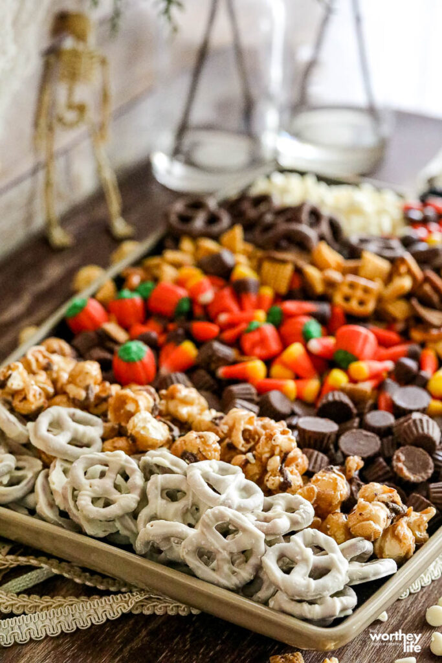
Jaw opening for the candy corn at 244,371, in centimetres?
1.1 cm.
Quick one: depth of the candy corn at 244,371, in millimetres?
750 mm.
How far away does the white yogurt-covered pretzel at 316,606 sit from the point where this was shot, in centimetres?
60.4 cm.
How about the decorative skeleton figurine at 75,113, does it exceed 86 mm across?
No.
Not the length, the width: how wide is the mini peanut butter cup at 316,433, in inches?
0.8 in.
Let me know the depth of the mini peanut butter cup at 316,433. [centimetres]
69.5 cm.
